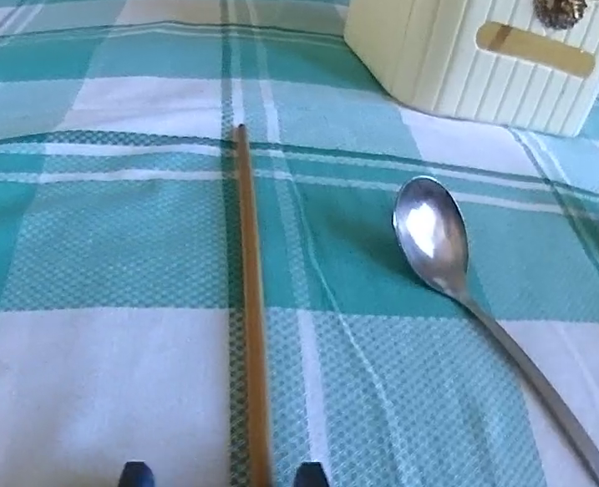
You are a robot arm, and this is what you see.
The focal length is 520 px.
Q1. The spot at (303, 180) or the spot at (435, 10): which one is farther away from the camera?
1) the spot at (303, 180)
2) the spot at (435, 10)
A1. 2

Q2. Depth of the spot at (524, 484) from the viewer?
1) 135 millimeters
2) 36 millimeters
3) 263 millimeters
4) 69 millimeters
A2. 1

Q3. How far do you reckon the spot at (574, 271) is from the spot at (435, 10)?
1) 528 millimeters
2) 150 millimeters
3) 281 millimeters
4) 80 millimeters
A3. 2

